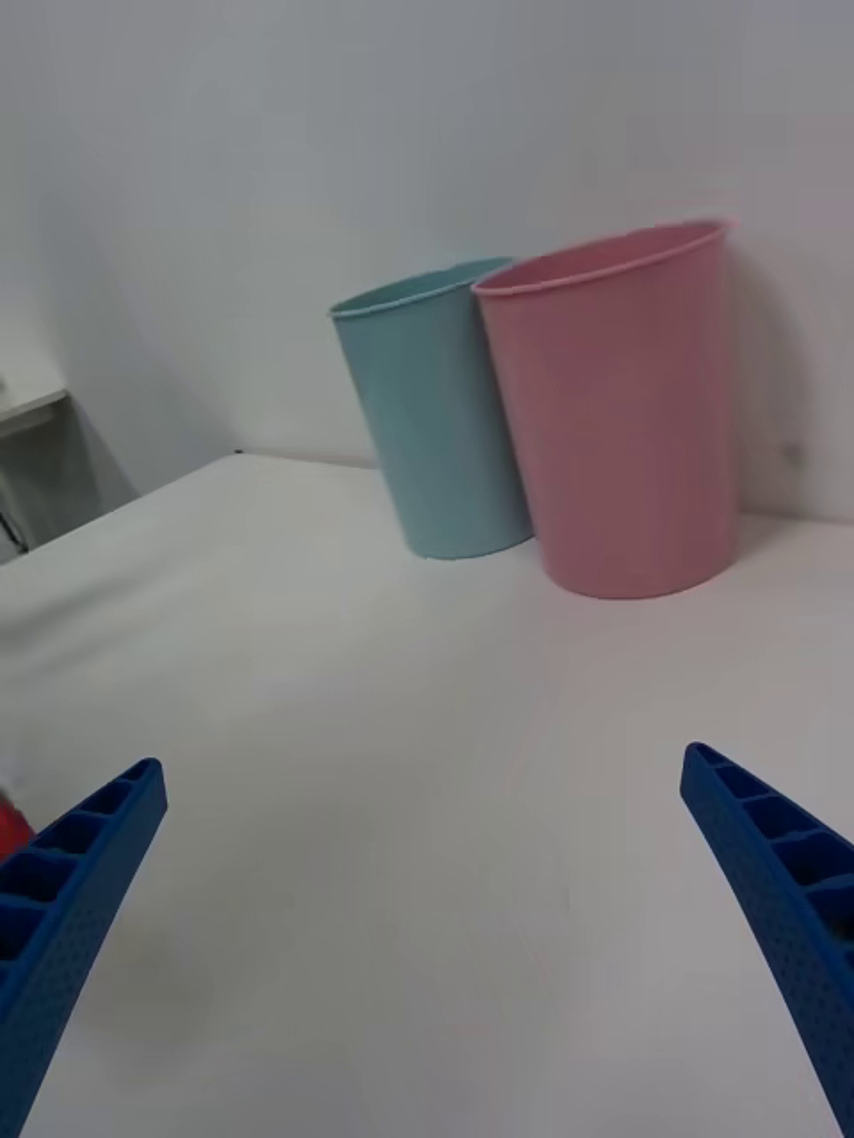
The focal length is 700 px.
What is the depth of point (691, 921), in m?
0.28
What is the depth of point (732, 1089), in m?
0.23
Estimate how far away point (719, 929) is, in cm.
27.7
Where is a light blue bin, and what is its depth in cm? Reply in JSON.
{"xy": [435, 411], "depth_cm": 54.9}
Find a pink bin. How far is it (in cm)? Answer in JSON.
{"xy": [620, 411], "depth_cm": 42.9}
